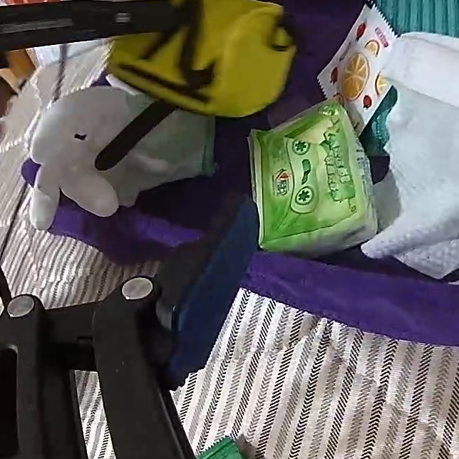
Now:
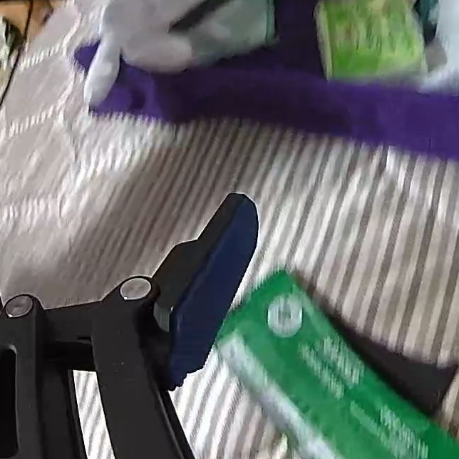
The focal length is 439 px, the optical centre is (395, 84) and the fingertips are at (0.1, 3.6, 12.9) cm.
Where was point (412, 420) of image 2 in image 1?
out of view
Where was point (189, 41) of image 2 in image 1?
[116, 182]
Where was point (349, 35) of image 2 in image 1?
[285, 180]
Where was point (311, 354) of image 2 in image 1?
out of view
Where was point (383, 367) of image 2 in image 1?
out of view
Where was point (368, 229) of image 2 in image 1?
[314, 405]
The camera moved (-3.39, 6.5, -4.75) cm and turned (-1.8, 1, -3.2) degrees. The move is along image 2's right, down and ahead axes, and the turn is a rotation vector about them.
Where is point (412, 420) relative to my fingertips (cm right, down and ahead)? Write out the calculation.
Same point in image 1: out of view, so can't triangulate
Depth ≈ 13.7 cm
Right of the camera ≈ 0.7 cm
Down from the camera ≈ 13.4 cm
From the fingertips = (right, down, depth) − fingertips = (0.7, 13.4, 13.7) − (0.1, 3.6, 12.9) = (0.6, 9.8, 0.8) cm
If I closed now, would that point be between the fingertips? no
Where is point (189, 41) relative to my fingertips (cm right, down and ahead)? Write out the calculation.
Same point in image 1: (116, 182)
Lens distortion: too large to triangulate
Depth ≈ 24.0 cm
Right of the camera ≈ -12.3 cm
Down from the camera ≈ -2.6 cm
From the fingertips = (right, down, depth) − fingertips = (-12.3, -2.6, 24.0) − (0.1, 3.6, 12.9) = (-12.4, -6.2, 11.1) cm
If I closed now, would that point be between the fingertips? no
